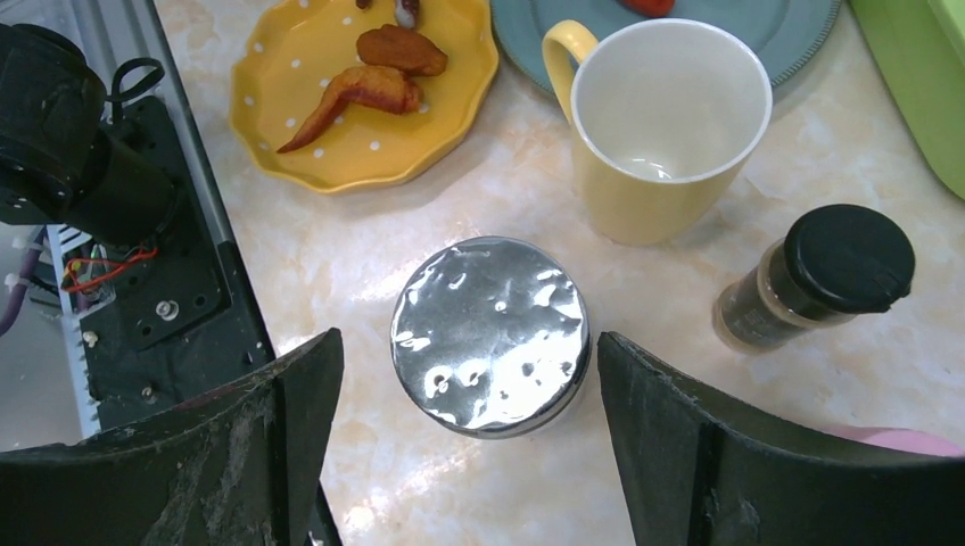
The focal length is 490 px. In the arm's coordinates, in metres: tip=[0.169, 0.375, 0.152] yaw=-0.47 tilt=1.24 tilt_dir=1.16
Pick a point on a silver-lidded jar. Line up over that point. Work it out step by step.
Silver-lidded jar: at (491, 324)
Where the gripper would land: (469, 344)
Error right in the picture ≈ 0.008 m
Error up in the picture ≈ 0.003 m
Picture right, in the arm's axes = (cos(yaw), sin(yaw)) = (cos(-0.47), sin(-0.47)) = (0.892, -0.453)
Picture up, in the arm's axes = (-sin(yaw), cos(yaw)) = (0.453, 0.892)
Move = error right * picture right + error up * picture up = 0.008 * (0.892, -0.453) + 0.003 * (0.453, 0.892) = (0.008, -0.001) m
Goal = tip + move = (0.169, 0.375) + (0.008, -0.001) = (0.177, 0.374) m
Distance to move = sqrt(0.008^2 + (-0.001)^2) = 0.008 m
Lined up already (within 0.02 m)? 0.008 < 0.02, so yes
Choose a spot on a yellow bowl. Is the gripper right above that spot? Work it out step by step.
Yellow bowl: at (380, 147)
Where the gripper would land: (469, 344)
Error right in the picture ≈ -0.085 m
Error up in the picture ≈ 0.165 m
Picture right, in the arm's axes = (cos(yaw), sin(yaw)) = (cos(-0.47), sin(-0.47)) = (0.892, -0.453)
Picture up, in the arm's axes = (-sin(yaw), cos(yaw)) = (0.453, 0.892)
Move = error right * picture right + error up * picture up = -0.085 * (0.892, -0.453) + 0.165 * (0.453, 0.892) = (-0.001, 0.186) m
Goal = tip + move = (0.169, 0.375) + (-0.001, 0.186) = (0.168, 0.561) m
Distance to move = sqrt((-0.001)^2 + 0.186^2) = 0.186 m
Lined up (within 0.02 m)? 0.186 >= 0.02, so no
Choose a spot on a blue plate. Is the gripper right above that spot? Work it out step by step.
Blue plate: at (782, 27)
Where the gripper would land: (469, 344)
Error right in the picture ≈ 0.175 m
Error up in the picture ≈ 0.220 m
Picture right, in the arm's axes = (cos(yaw), sin(yaw)) = (cos(-0.47), sin(-0.47)) = (0.892, -0.453)
Picture up, in the arm's axes = (-sin(yaw), cos(yaw)) = (0.453, 0.892)
Move = error right * picture right + error up * picture up = 0.175 * (0.892, -0.453) + 0.220 * (0.453, 0.892) = (0.256, 0.117) m
Goal = tip + move = (0.169, 0.375) + (0.256, 0.117) = (0.425, 0.492) m
Distance to move = sqrt(0.256^2 + 0.117^2) = 0.281 m
Lined up (within 0.02 m)? 0.281 >= 0.02, so no
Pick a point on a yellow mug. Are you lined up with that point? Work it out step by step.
Yellow mug: at (665, 97)
Where the gripper would land: (469, 344)
Error right in the picture ≈ 0.086 m
Error up in the picture ≈ 0.140 m
Picture right, in the arm's axes = (cos(yaw), sin(yaw)) = (cos(-0.47), sin(-0.47)) = (0.892, -0.453)
Picture up, in the arm's axes = (-sin(yaw), cos(yaw)) = (0.453, 0.892)
Move = error right * picture right + error up * picture up = 0.086 * (0.892, -0.453) + 0.140 * (0.453, 0.892) = (0.140, 0.086) m
Goal = tip + move = (0.169, 0.375) + (0.140, 0.086) = (0.309, 0.461) m
Distance to move = sqrt(0.140^2 + 0.086^2) = 0.164 m
Lined up (within 0.02 m)? 0.164 >= 0.02, so no
